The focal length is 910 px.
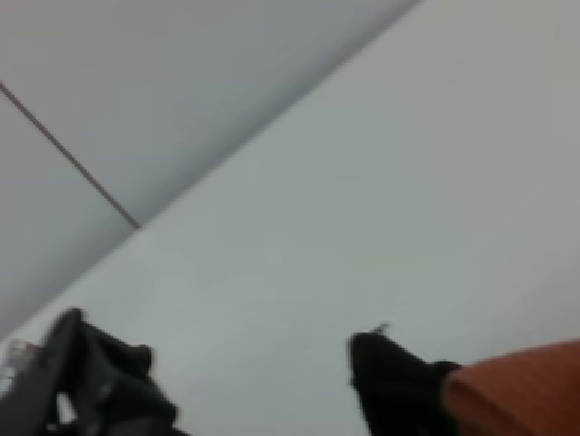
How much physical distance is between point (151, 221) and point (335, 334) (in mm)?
229

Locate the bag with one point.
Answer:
[409, 418]

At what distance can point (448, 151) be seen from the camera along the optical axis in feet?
1.846

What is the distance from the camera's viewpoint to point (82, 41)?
64.0 centimetres

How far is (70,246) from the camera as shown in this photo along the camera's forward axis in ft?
2.320

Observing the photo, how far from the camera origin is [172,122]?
69.6cm

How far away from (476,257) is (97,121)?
1.028 feet

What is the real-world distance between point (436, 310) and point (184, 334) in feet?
0.578

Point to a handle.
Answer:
(567, 405)

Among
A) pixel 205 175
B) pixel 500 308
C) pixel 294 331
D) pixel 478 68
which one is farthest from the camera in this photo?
pixel 205 175

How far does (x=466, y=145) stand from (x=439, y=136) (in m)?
0.024

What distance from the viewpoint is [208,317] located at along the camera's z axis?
579mm

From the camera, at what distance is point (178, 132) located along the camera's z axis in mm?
702

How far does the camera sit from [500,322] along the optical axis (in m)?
0.457

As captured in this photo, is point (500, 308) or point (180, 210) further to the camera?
point (180, 210)

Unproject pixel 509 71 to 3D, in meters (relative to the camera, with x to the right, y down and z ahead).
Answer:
(0.138, -0.092, 0.583)

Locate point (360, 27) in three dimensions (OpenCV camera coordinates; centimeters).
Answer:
(5.5, -14.9, 72.5)

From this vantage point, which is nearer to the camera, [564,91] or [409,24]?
[564,91]

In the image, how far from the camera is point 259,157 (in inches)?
26.30
